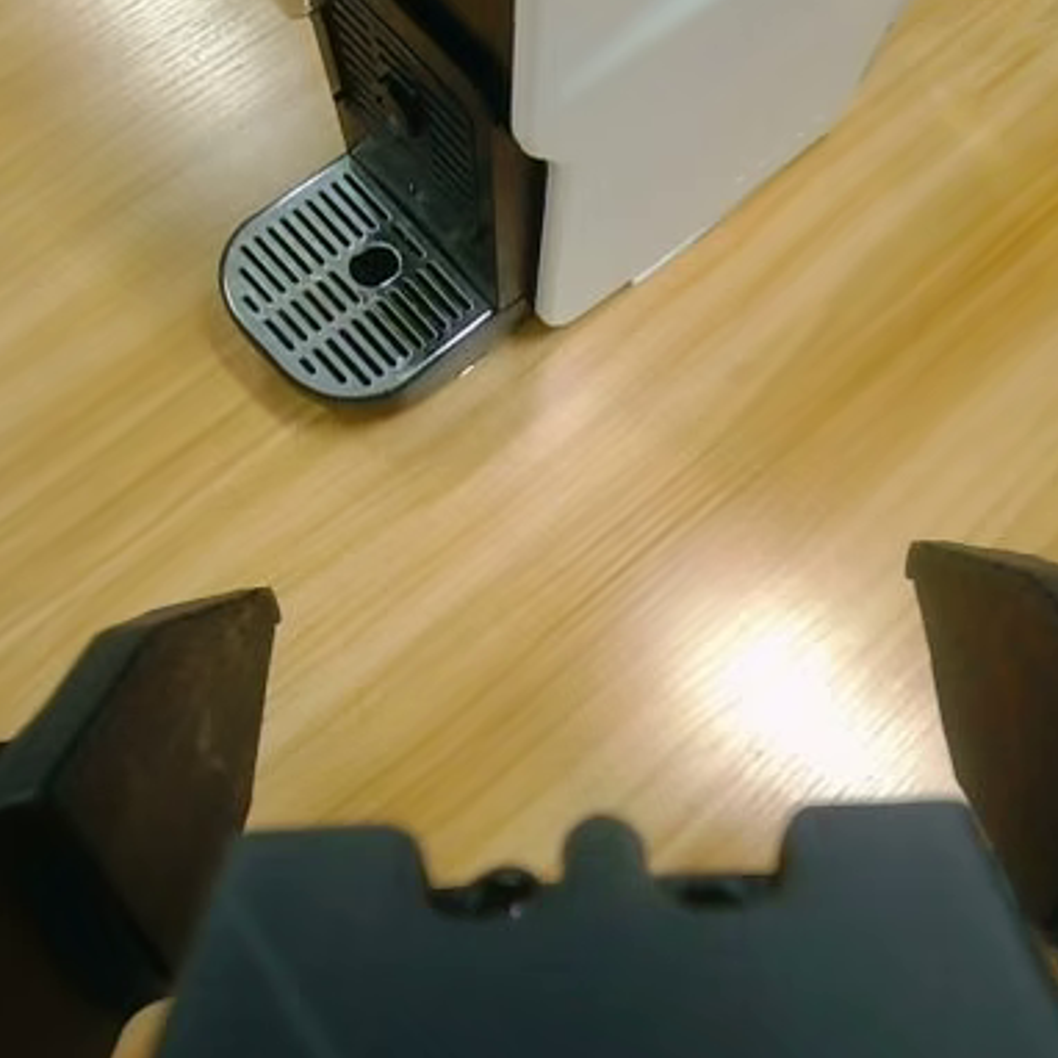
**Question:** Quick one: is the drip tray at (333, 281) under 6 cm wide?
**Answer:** no

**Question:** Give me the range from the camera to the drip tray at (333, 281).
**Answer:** around 29.9 cm

